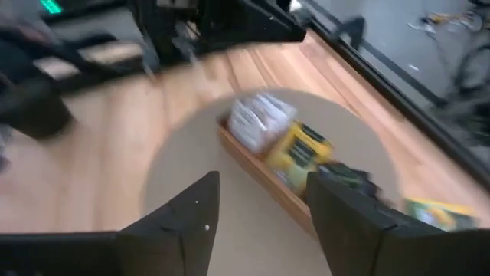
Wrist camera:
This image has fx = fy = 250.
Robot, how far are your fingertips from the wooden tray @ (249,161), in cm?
24.1
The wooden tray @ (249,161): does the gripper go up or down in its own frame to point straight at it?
down
